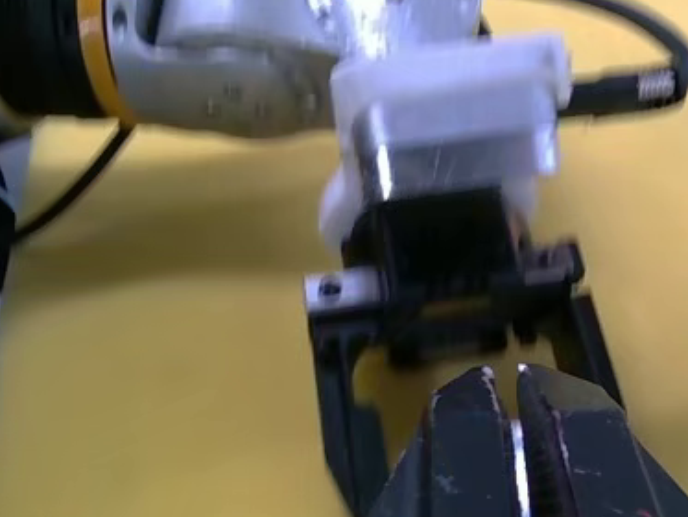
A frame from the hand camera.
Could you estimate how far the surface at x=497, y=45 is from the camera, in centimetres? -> 15.0
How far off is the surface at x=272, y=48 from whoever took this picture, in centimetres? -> 22.9
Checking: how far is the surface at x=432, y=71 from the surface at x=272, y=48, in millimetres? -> 92
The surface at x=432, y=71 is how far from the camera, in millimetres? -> 149
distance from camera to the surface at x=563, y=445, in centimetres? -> 6.8
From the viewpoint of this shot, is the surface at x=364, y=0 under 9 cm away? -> nope
